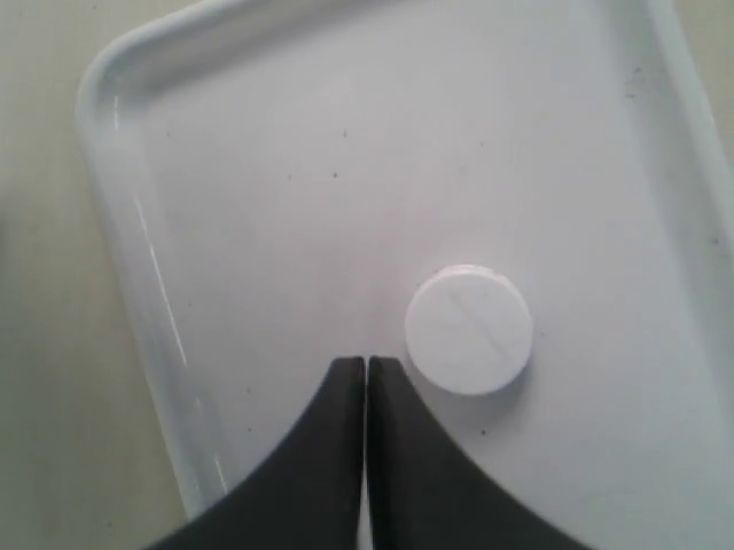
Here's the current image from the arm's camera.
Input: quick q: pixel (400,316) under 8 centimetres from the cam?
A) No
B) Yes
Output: A
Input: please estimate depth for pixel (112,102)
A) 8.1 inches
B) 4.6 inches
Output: A
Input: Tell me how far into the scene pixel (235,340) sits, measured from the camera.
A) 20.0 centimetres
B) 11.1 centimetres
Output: A
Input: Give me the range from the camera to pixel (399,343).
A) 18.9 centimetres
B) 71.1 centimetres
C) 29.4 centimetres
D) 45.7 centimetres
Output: A
